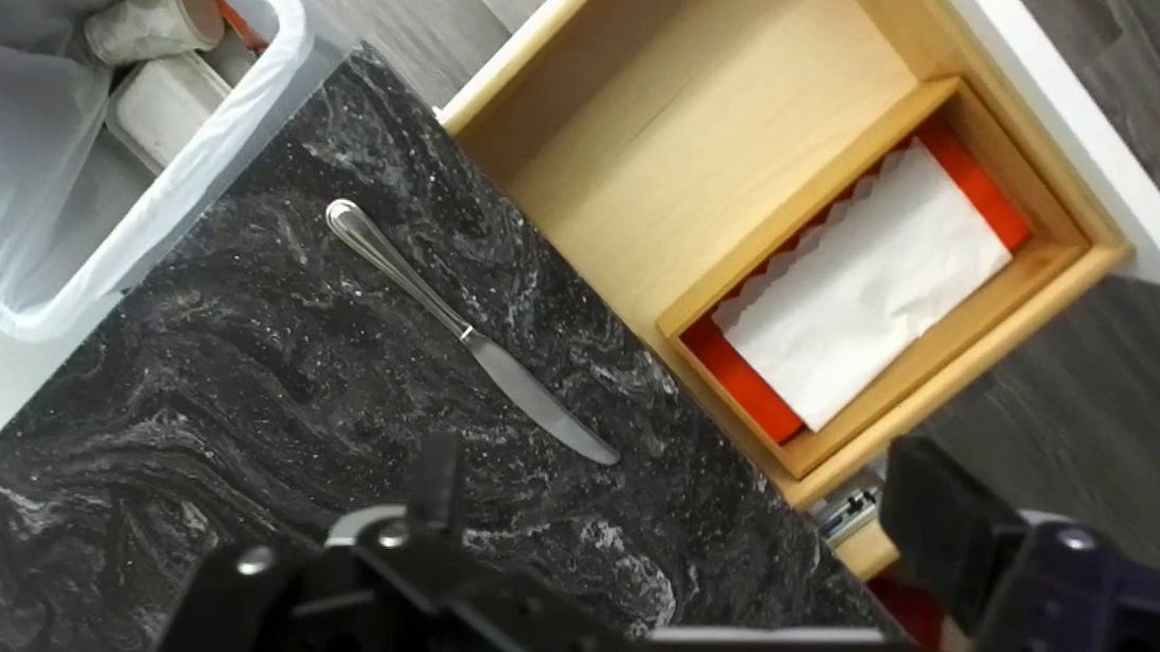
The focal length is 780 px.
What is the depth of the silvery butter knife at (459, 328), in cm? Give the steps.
Real size ≈ 22.9 cm
Endpoints: (329, 204), (603, 465)
Size in pixels = sqrt((603 - 329)^2 + (465 - 204)^2) = 378 px
Depth = focal length * real size / size in pixels = 780 * 22.9 / 378 = 47.3 cm
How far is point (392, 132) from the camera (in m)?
0.45
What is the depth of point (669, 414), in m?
0.48
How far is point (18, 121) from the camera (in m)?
0.74
